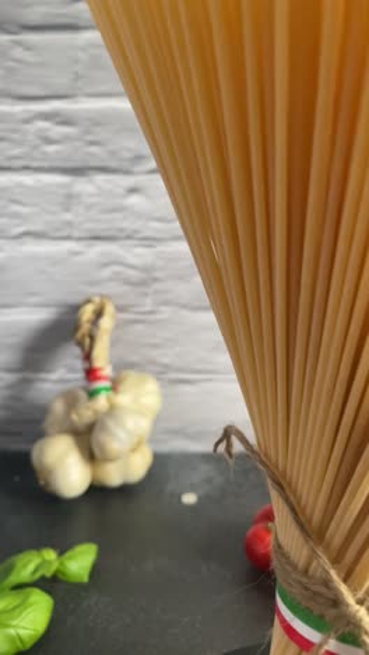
<question>Tell me how far into the scene the italian flag ribbon seen at (97,379) sits, measured from the camera. Answer in centimeters. No need to be exact.</question>
<answer>93 cm</answer>
<question>At what distance from the camera does the red tomato seen at (259,546) appear (centimeters)? No need to be exact.</question>
<answer>87 cm</answer>
<question>Please estimate how far the red tomato seen at (259,546) lies from the italian flag ribbon seen at (97,379). Answer in centimeters. No need to be exact.</question>
<answer>16 cm</answer>
